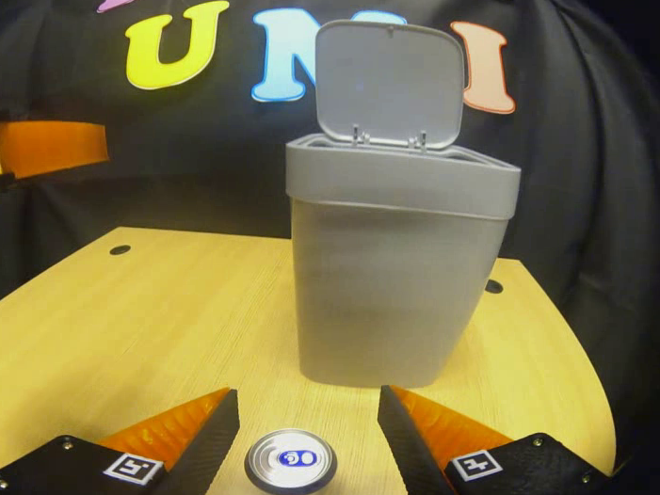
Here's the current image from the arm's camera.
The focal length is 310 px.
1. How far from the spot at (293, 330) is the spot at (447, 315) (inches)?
8.3
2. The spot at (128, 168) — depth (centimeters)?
62.6
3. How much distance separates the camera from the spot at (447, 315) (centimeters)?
25.1
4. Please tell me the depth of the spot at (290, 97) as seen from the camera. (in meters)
0.564
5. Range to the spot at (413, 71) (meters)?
0.304
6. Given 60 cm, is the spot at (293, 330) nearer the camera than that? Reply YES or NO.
YES
